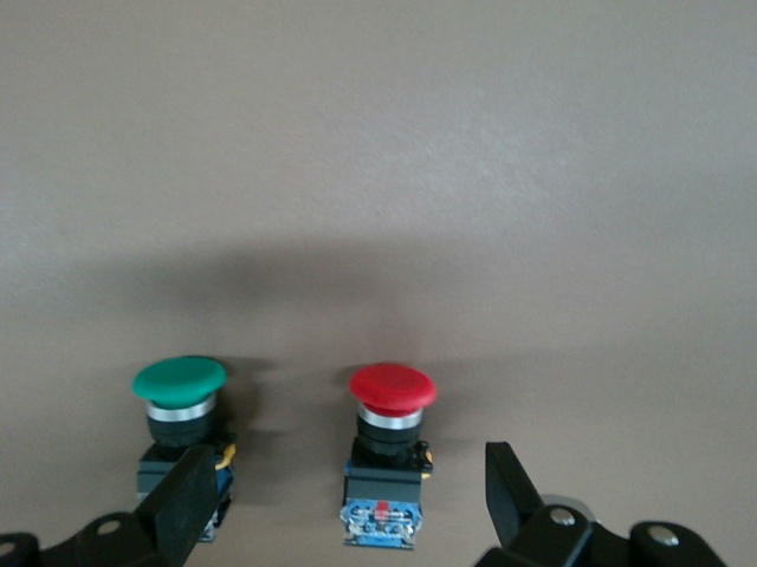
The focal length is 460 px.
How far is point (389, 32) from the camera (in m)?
0.202
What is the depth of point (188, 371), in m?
0.209
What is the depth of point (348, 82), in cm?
20.4
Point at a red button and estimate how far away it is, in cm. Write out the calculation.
Pixel: (393, 390)
Opposite edges: (350, 389), (435, 389)
Apparent size = 435 - 350 = 85 px
Actual size ≈ 3.8 cm
Distance from the camera = focal length · actual size / apparent size = 460 · 3.8 / 85 = 20.6 cm
